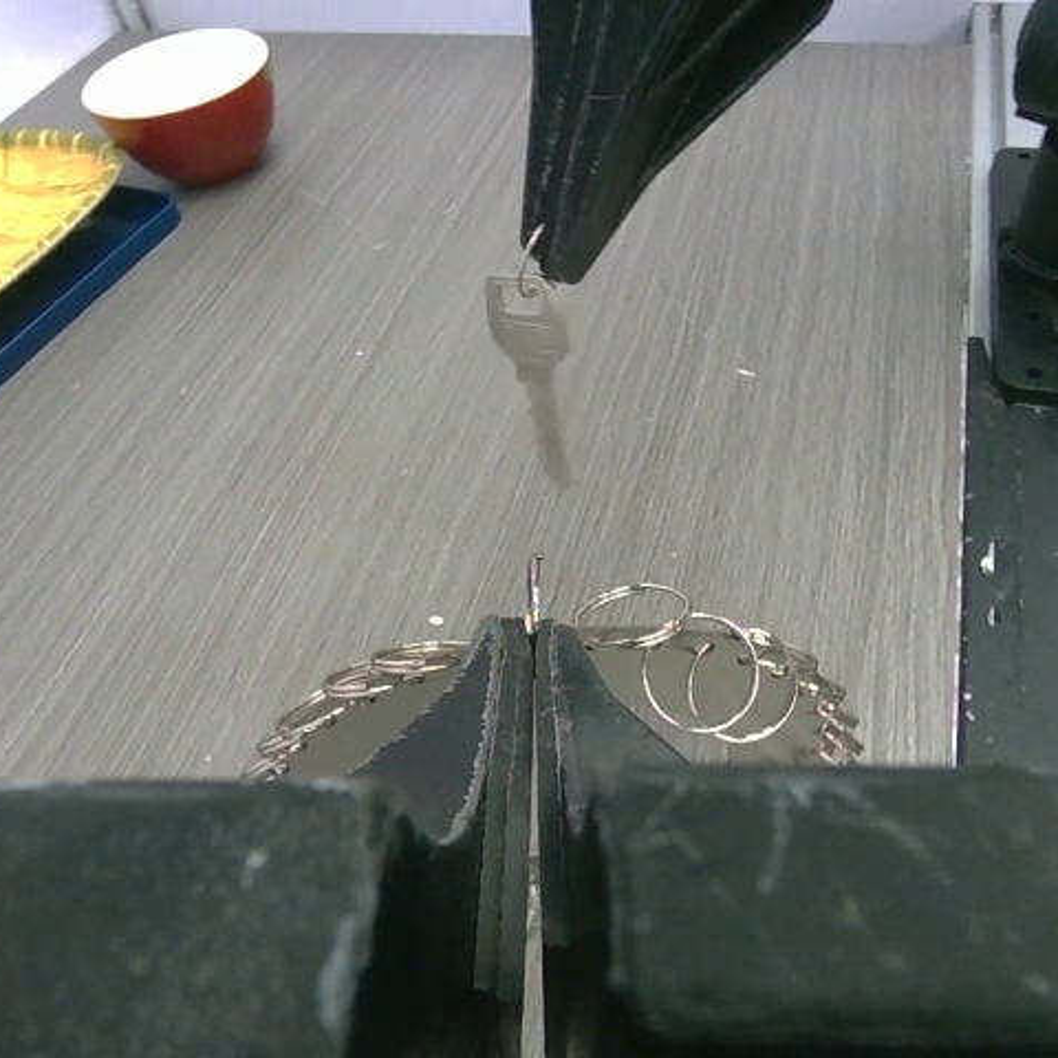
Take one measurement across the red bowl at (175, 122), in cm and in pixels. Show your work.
Real span ≈ 10.9 cm
Opposite edges: (84, 106), (272, 106)
Apparent span = 272 − 84 = 188 px
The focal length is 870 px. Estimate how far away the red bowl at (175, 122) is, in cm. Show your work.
Distance = focal length × real span ÷ apparent span = 870 × 10.9 ÷ 188 = 50.4 cm
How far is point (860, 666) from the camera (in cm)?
30.4
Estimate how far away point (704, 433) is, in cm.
38.2
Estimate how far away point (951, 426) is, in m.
0.369
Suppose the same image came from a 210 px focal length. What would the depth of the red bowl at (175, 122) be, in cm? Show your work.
Distance = focal length × real span ÷ apparent span = 210 × 10.9 ÷ 188 = 12.2 cm
